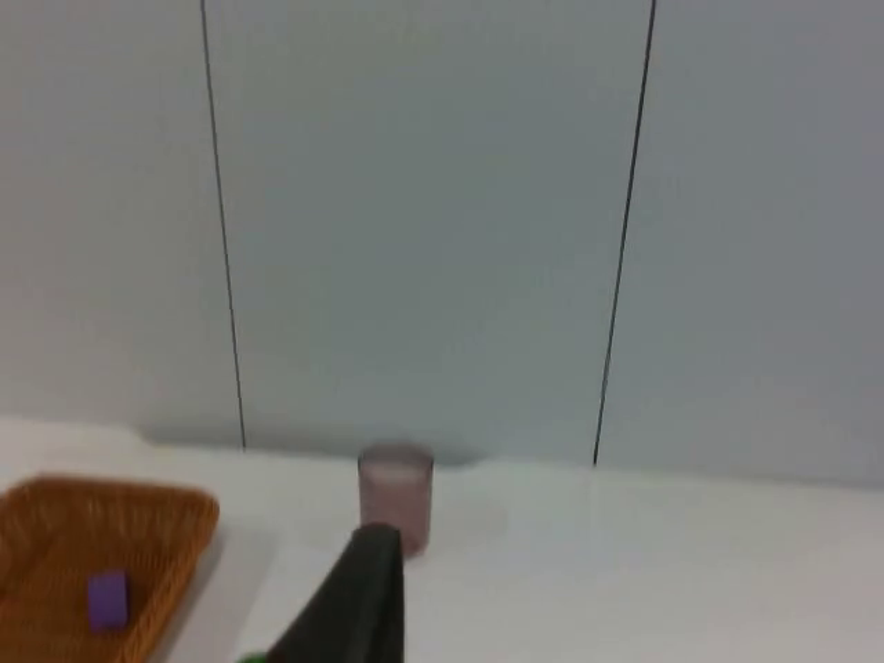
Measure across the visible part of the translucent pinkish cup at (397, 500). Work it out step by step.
True span ≈ 6.2 cm
Opposite edges: (361, 500), (430, 500)
Span in pixels = 430 - 361 = 69 px
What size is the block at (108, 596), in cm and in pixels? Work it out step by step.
True span ≈ 4.5 cm
Opposite edges: (108, 572), (108, 629)
Span in pixels = 629 - 572 = 57 px
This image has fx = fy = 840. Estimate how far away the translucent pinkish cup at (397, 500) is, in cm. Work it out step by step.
Depth = focal length · true span / span in pixels = 840 · 6.2 / 69 = 75.5 cm
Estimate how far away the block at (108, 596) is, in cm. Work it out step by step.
Depth = focal length · true span / span in pixels = 840 · 4.5 / 57 = 66.3 cm
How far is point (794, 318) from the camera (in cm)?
82.9
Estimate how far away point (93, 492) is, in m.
0.77
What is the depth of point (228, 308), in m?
0.91
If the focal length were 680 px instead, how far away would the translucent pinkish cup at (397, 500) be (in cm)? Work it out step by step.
Depth = focal length · true span / span in pixels = 680 · 6.2 / 69 = 61.1 cm
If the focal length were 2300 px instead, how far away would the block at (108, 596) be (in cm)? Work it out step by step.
Depth = focal length · true span / span in pixels = 2300 · 4.5 / 57 = 181.6 cm
